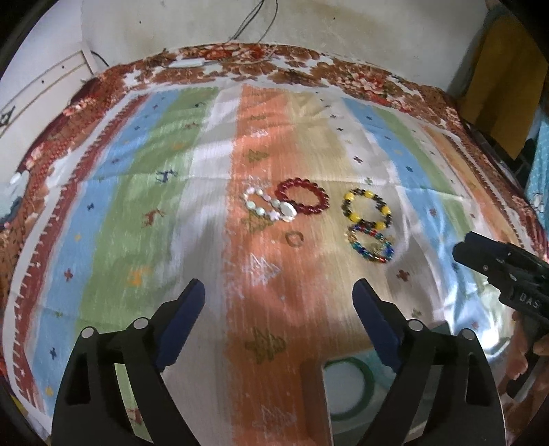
[request] Along the viewing direction, how far away is the surface at (218,220)?
[reply] 25.6 centimeters
[request] In this image, which is closer: the surface at (420,157) or the surface at (123,190)?
[reply] the surface at (123,190)
[request] What distance is there between the surface at (385,284) and the surface at (349,133)?
[reply] 33.9 centimeters
[request] Looking at this photo, what's the depth of the surface at (349,133)?
[reply] 42.5 centimeters
[request] Estimate the camera's range to the surface at (385,284).
[reply] 23.9 centimeters
[request] Determine the distance from the surface at (384,255) to the surface at (218,220).
[reply] 22.6 centimeters
[request] What is the direct line distance between the surface at (329,388) and the surface at (123,190)?
[reply] 37.7 centimeters
